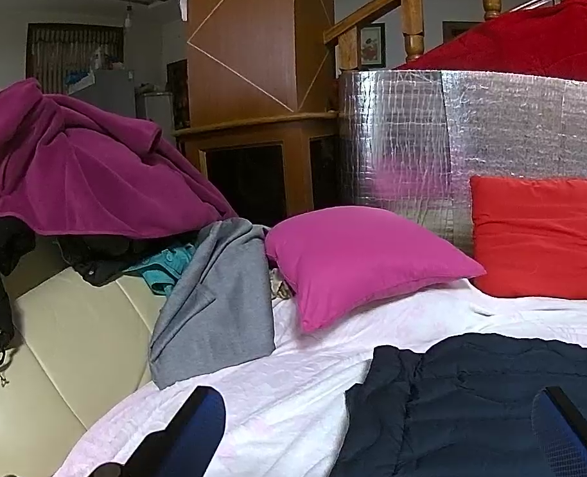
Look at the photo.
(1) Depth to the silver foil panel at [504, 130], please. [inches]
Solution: Its depth is about 40.9 in.
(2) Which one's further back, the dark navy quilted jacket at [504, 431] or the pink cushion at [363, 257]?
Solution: The pink cushion sits farther back.
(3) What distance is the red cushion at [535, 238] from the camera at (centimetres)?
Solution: I'd say 94.3 cm.
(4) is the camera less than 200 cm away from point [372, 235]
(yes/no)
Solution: yes
